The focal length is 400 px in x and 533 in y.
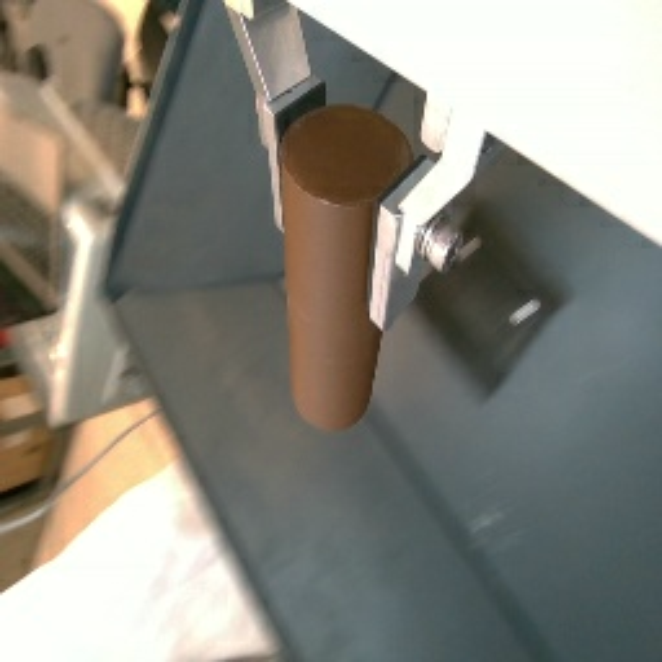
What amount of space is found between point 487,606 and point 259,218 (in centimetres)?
44.3

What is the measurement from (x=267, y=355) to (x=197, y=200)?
176 millimetres

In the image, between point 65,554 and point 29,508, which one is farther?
point 29,508

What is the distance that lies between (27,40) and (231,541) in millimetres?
1539

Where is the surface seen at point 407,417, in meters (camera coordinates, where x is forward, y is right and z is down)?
(0.498, 0.103, 0.080)

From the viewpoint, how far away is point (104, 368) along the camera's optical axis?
0.768 meters

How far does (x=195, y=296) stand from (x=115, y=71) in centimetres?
93.1

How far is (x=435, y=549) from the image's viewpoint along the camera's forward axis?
0.462 m

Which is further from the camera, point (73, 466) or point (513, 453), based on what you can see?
point (73, 466)

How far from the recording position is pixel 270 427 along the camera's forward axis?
507 mm

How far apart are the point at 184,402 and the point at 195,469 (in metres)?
0.068

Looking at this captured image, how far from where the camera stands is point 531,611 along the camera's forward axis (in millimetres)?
438

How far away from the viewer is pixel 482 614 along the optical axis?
44.1 cm

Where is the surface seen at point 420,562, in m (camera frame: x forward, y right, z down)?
(0.457, 0.110, 0.198)

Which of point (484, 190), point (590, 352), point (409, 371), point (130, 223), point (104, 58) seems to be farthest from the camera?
point (104, 58)

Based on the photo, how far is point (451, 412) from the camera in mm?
468

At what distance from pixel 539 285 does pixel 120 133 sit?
906 millimetres

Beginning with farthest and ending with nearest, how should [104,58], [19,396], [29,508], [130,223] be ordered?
[29,508] → [19,396] → [104,58] → [130,223]

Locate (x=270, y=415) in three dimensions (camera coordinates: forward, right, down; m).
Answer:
(0.512, -0.068, 0.080)

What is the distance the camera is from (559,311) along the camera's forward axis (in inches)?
15.86

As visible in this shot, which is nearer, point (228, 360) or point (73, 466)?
point (228, 360)

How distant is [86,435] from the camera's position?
7.723 feet

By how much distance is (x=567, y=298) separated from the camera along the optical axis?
1.309ft
